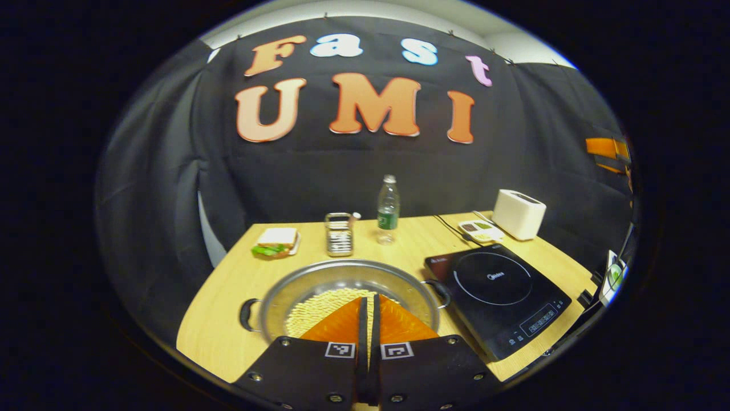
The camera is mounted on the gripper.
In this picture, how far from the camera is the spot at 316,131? about 65.7 centimetres
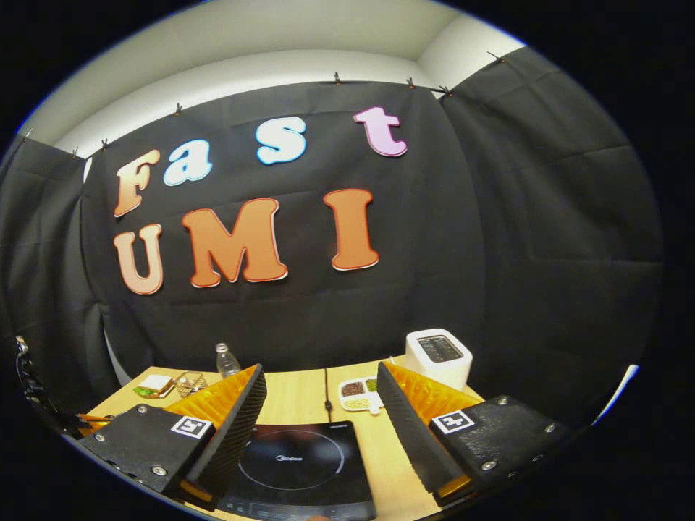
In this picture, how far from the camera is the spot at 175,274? about 65.0 centimetres
